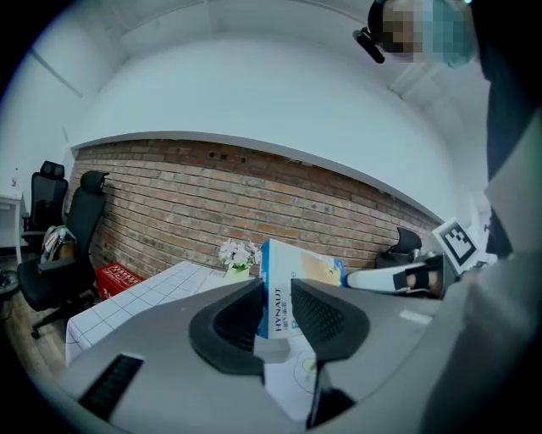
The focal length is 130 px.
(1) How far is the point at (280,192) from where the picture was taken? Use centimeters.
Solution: Approximately 69.9 centimeters.
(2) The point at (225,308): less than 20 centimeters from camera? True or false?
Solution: true
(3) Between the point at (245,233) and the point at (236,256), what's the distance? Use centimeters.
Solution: 17.3 centimeters or so.
